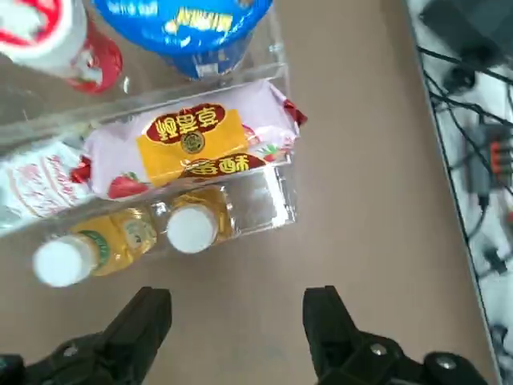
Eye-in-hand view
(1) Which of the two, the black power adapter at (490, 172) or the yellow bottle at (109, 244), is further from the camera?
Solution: The black power adapter
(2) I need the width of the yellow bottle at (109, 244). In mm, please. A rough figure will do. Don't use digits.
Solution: Fifty-six millimetres
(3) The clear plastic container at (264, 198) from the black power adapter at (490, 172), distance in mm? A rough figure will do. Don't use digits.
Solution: Three hundred nine millimetres
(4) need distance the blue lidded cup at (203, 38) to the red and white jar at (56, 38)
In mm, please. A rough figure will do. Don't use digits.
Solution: Ninety-two millimetres
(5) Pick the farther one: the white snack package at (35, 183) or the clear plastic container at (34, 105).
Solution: The clear plastic container
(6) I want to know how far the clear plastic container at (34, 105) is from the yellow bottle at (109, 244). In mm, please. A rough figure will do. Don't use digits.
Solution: Two hundred thirty-seven millimetres
